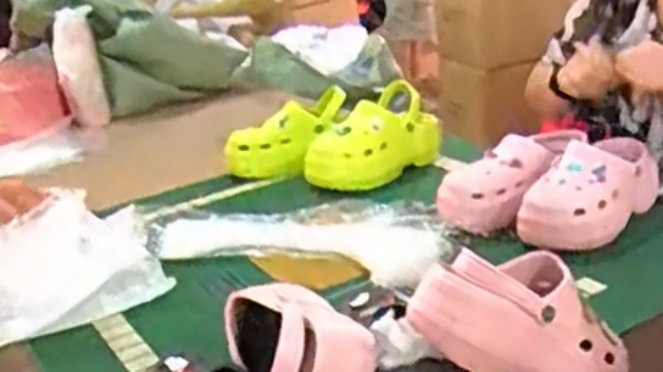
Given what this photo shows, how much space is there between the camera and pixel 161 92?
6.941 ft

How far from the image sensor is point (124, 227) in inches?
53.77

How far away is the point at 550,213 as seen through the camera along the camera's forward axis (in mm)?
1166

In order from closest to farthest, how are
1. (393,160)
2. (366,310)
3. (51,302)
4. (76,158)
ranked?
1. (366,310)
2. (51,302)
3. (393,160)
4. (76,158)

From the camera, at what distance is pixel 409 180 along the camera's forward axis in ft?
4.79

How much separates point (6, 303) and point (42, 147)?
2.538 feet

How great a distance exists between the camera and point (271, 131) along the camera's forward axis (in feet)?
5.18

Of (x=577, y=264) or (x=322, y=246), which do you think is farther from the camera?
(x=322, y=246)

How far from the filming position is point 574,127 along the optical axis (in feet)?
4.54

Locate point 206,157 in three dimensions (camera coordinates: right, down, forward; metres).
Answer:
(-0.281, -0.064, 1.994)

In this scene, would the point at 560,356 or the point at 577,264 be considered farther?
the point at 577,264

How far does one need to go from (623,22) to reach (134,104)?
43.87 inches

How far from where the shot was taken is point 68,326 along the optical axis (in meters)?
1.08

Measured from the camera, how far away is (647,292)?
3.448 feet

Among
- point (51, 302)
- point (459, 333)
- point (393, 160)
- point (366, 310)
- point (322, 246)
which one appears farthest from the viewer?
point (393, 160)

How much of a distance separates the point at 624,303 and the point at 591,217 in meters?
0.17

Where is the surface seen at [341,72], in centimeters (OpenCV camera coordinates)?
(2.6, -29.1, 229.6)

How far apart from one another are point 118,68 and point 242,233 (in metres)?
0.89

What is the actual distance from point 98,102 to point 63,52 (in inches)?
6.40

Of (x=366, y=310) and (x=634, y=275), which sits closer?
(x=366, y=310)

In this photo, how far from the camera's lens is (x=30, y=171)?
171.6 cm

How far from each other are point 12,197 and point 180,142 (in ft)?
2.18

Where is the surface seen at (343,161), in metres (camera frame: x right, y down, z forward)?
(0.019, -0.039, 1.446)
